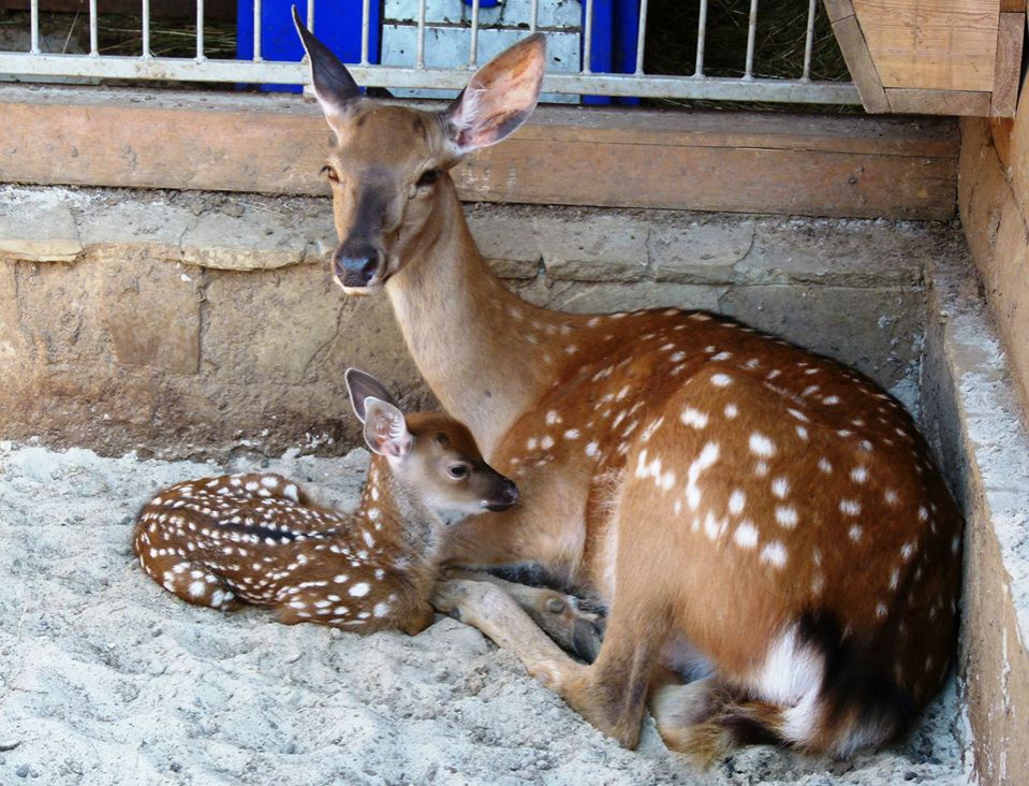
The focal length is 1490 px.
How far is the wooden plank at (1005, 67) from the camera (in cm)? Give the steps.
Edges: (1022, 2), (1011, 118)
Physical size ≈ 31.8 cm
Apparent size = √((1022 − 1011)² + (118 − 2)²) = 117 px
Distance = focal length × physical size ÷ apparent size = 1490 × 31.8 ÷ 117 = 405.0 cm
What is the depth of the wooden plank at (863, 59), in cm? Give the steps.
Edges: (842, 19), (879, 113)
Physical size ≈ 28.6 cm
Apparent size = √((879 − 842)² + (113 − 19)²) = 101 px
Distance = focal length × physical size ÷ apparent size = 1490 × 28.6 ÷ 101 = 421.9 cm
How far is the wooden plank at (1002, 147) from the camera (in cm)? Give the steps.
Edges: (1007, 118), (1005, 170)
Physical size ≈ 15.9 cm
Apparent size = √((1007 − 1005)² + (170 − 118)²) = 52 px
Distance = focal length × physical size ÷ apparent size = 1490 × 15.9 ÷ 52 = 455.6 cm
